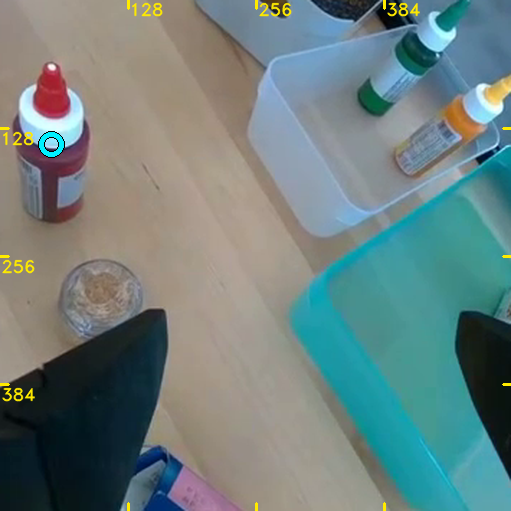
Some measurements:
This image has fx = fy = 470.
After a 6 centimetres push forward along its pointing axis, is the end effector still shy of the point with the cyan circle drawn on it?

yes

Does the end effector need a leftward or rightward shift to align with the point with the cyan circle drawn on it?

left

